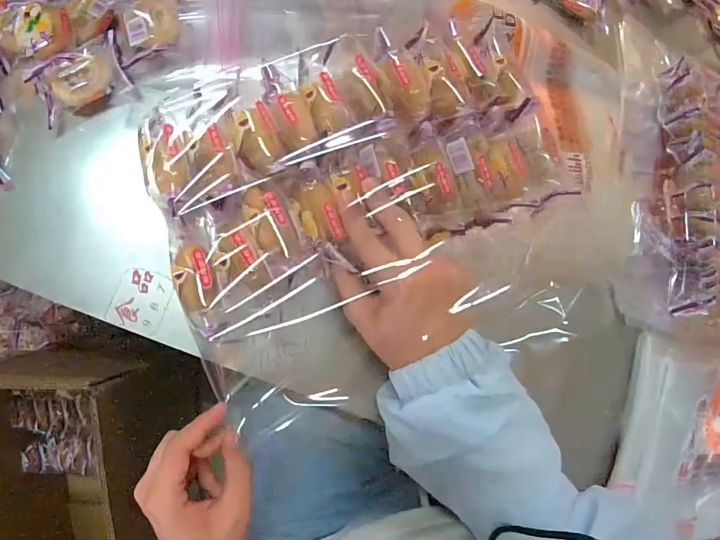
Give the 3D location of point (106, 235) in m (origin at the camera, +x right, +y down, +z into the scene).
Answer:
(-0.221, -0.037, 0.372)

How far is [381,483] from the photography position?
0.43m

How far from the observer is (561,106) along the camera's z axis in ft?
1.54

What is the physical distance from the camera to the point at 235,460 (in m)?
0.30

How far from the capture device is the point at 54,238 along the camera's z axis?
36.1 centimetres

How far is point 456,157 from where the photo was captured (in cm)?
37.0

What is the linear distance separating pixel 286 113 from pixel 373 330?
178 millimetres

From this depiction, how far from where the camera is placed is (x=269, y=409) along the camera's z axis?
427 mm

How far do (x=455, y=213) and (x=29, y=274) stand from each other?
0.38 metres

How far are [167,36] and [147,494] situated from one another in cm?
39.1

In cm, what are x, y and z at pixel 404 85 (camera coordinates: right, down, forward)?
(4.1, -14.9, 36.1)

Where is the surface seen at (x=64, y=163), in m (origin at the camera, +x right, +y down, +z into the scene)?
(-0.268, -0.110, 0.369)

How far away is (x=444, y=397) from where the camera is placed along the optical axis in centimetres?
31.6

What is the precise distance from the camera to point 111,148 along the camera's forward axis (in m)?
0.38

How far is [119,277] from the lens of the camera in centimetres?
36.9
